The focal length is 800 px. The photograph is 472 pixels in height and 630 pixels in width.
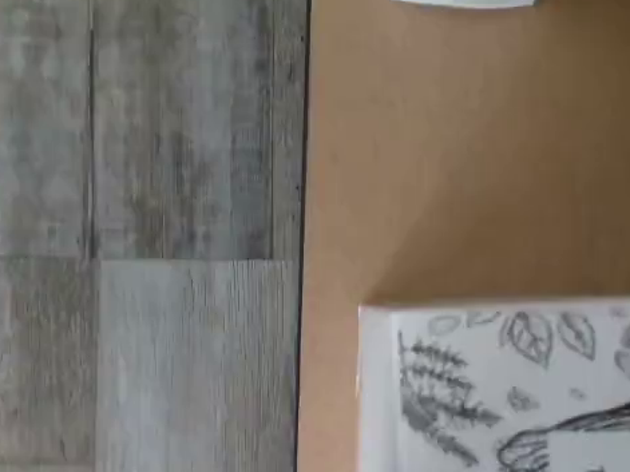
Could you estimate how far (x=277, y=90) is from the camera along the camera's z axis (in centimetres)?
40.1

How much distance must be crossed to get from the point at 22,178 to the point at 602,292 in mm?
271

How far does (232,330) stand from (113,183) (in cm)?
9.1

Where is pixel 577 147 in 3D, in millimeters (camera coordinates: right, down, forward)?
(106, -36, 323)

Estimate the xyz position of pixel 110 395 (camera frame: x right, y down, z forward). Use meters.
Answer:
(-0.097, 0.076, 0.388)

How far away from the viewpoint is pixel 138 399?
0.387 metres

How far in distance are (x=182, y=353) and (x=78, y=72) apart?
14.5cm

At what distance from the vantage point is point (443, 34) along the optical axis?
1.071 ft

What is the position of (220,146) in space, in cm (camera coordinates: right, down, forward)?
(-4.6, -4.4, 39.9)

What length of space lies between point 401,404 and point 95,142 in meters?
0.298

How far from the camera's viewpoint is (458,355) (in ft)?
0.441

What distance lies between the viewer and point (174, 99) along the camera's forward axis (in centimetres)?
40.1

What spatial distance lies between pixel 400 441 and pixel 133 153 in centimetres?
29.1

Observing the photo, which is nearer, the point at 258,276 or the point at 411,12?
the point at 411,12

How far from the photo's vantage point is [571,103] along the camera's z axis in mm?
324

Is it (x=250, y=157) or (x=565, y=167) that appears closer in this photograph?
(x=565, y=167)

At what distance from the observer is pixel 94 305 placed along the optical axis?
0.391 metres

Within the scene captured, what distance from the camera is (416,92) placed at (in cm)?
32.5

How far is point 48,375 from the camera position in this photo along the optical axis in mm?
388

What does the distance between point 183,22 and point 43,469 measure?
0.224 meters
